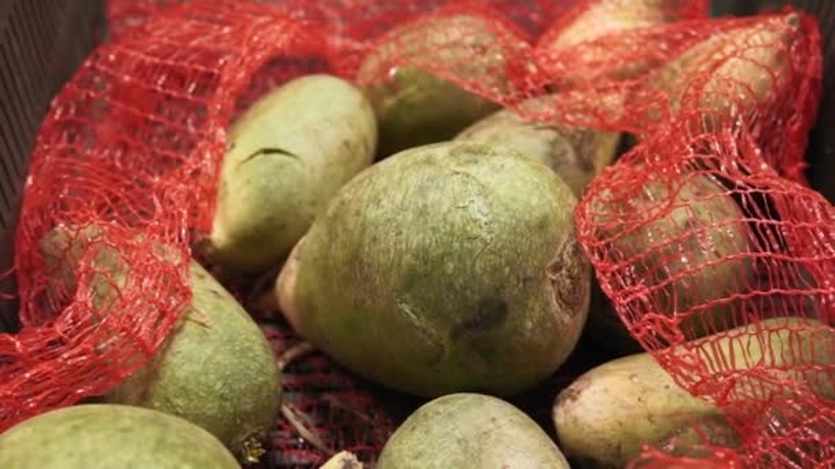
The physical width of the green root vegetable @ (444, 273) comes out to 11 centimeters.
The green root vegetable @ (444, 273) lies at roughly 59 centimeters from the camera.
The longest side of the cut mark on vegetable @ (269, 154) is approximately 3 centimeters.
